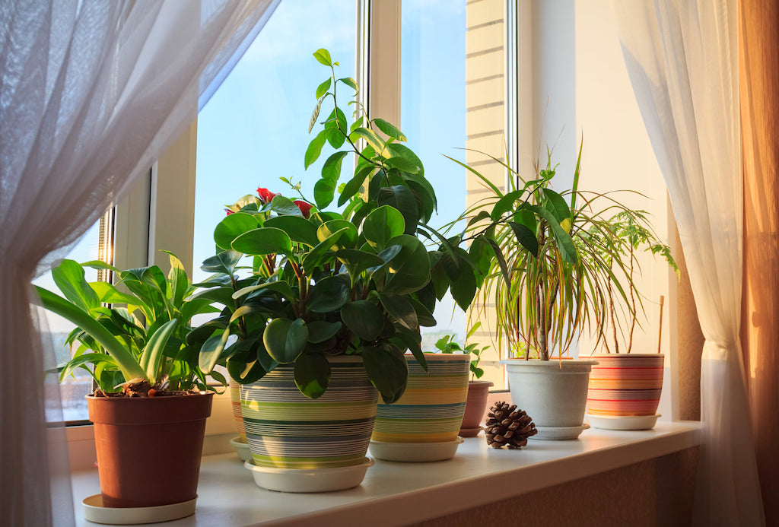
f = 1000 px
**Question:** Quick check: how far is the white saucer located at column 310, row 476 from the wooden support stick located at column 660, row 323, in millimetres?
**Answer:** 1019 millimetres

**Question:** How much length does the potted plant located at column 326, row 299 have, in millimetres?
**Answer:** 440 millimetres

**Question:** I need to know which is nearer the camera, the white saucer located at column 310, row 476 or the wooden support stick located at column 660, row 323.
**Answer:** the white saucer

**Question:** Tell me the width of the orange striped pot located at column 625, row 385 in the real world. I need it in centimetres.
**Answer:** 13.9 centimetres

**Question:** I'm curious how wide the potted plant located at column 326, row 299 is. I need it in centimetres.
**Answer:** 28.5 centimetres

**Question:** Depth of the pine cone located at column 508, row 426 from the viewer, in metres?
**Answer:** 1.436 metres

